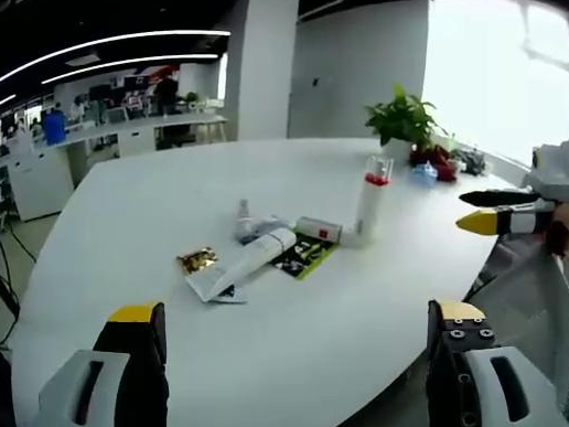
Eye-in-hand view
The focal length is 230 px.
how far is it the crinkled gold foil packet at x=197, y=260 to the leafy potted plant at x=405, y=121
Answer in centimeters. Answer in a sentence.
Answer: The distance from the crinkled gold foil packet at x=197, y=260 to the leafy potted plant at x=405, y=121 is 94.3 cm.
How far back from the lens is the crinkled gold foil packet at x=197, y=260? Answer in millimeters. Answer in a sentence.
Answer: The crinkled gold foil packet at x=197, y=260 has a depth from the camera of 359 mm.
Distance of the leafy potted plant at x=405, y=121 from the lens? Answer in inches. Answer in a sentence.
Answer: From the viewpoint of this photo, the leafy potted plant at x=405, y=121 is 33.4 in away.
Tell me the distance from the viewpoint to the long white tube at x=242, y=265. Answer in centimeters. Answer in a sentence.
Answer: The long white tube at x=242, y=265 appears at a camera distance of 33.2 cm.
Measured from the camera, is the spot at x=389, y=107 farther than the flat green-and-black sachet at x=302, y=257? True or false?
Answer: True.
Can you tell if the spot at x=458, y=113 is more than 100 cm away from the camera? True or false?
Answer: True.
